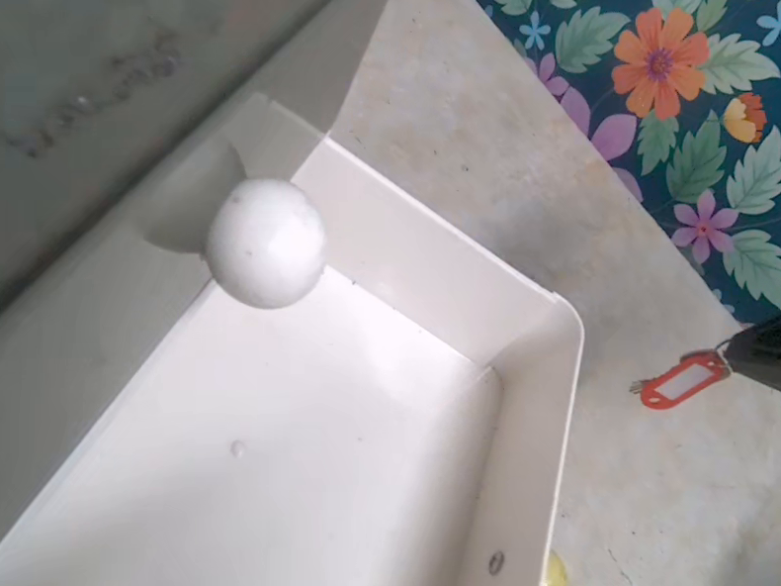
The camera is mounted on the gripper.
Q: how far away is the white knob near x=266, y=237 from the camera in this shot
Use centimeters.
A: approx. 14.4 centimeters
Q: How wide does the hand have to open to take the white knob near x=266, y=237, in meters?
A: approx. 0.026 meters
